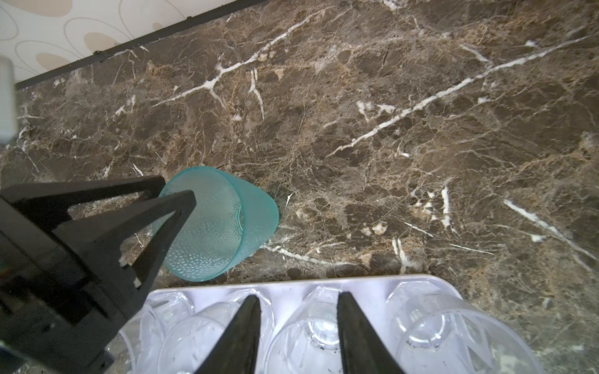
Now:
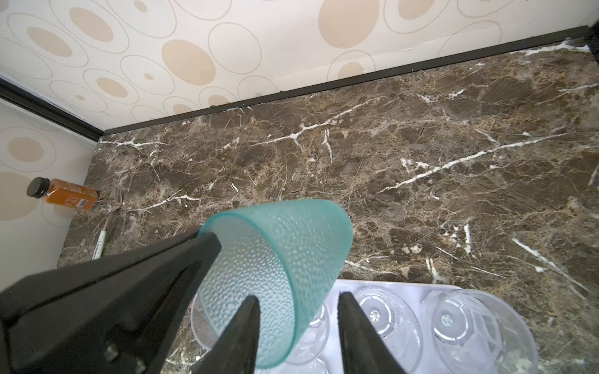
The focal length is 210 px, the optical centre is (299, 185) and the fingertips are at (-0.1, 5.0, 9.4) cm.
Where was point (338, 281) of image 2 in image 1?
[280, 284]
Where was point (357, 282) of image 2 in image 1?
[304, 282]
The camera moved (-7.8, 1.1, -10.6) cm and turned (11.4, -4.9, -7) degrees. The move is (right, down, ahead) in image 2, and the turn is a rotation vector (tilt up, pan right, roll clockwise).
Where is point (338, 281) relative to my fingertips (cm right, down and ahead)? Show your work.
Match in image 1: (280, 284)
Lens distortion: small
Without the rotation = (280, 284) rotated by (-11.4, 4.9, 7) degrees = (281, 338)
Parallax in x = 281 - 338 = -57 px
Pixels from centre = 281 - 299 = -18 px
Depth = (focal length * move right - pixels from centre * move ahead) / parallax = (210 * (-7.8) - (-18) * (-10.6)) / (-57) = (-1638 - 190.8) / (-57) = -1828.8 / (-57) = 32.1 cm
Right of the camera ≈ 5.9 cm
Down from the camera ≈ 13.7 cm
From the fingertips = (right, down, depth) - fingertips = (5.9, 13.7, 32.1) - (-0.1, 5.0, 9.4) = (6.0, 8.7, 22.7) cm
Would closing now pinch that exact spot? no
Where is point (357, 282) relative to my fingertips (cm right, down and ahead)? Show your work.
Match in image 1: (304, 282)
Lens distortion: small
Without the rotation = (304, 282) rotated by (-11.4, 4.9, 7) degrees = (308, 340)
Parallax in y = 340 - 282 = 58 px
Pixels from centre = 340 - 185 = 155 px
Depth = (focal length * move down - pixels from centre * move ahead) / parallax = (210 * 1.1 - 155 * (-10.6)) / 58 = (231 - (-1643)) / 58 = 1874 / 58 = 32.3 cm
Right of the camera ≈ 8.9 cm
Down from the camera ≈ 14.0 cm
From the fingertips = (right, down, depth) - fingertips = (8.9, 14.0, 32.3) - (-0.1, 5.0, 9.4) = (9.0, 9.0, 22.9) cm
Would closing now pinch that exact spot? no
